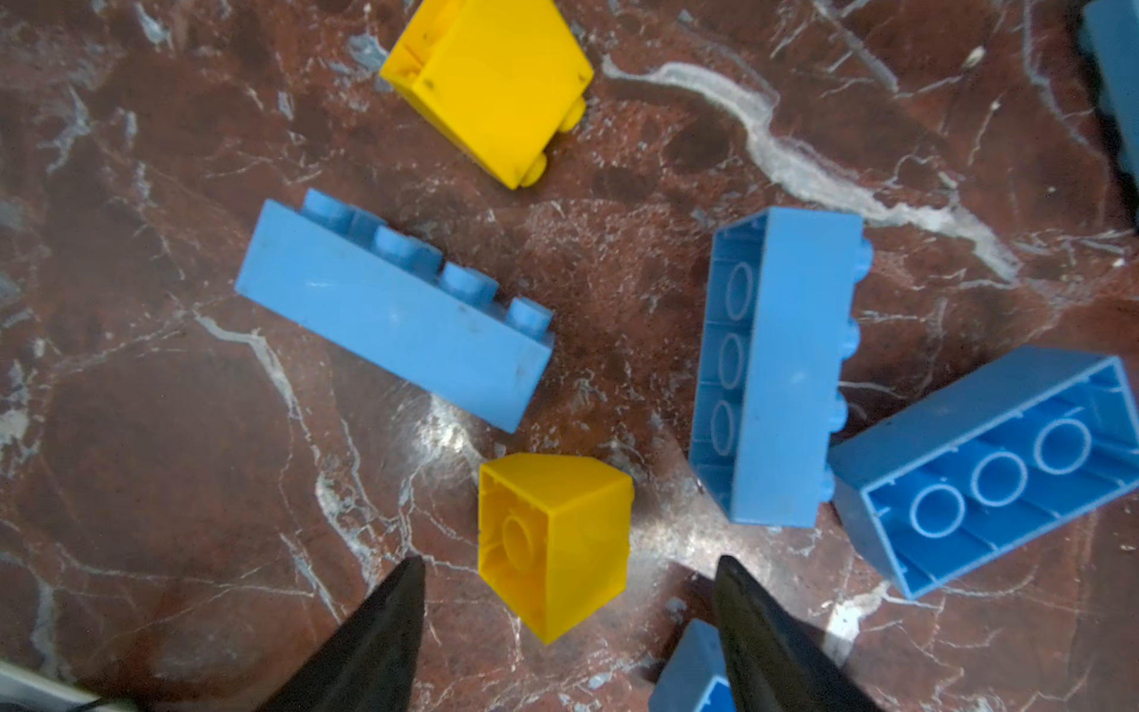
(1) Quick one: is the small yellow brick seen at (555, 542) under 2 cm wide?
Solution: no
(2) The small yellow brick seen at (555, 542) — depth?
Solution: Maybe 9 cm.
